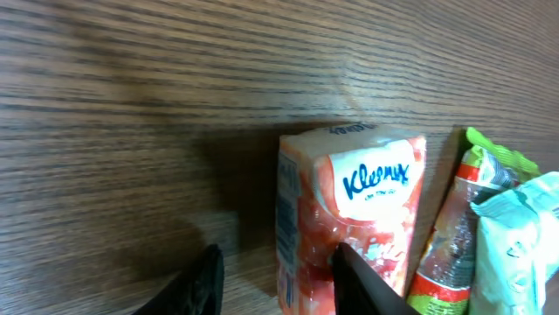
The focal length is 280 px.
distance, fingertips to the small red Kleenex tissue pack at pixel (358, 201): 3 centimeters.
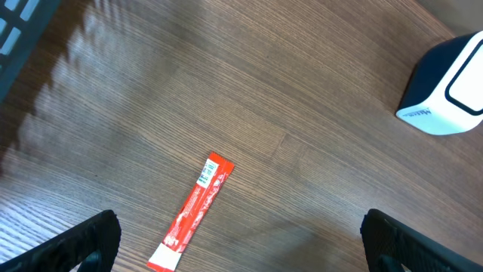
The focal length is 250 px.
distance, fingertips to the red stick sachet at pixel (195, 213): 23 centimeters.
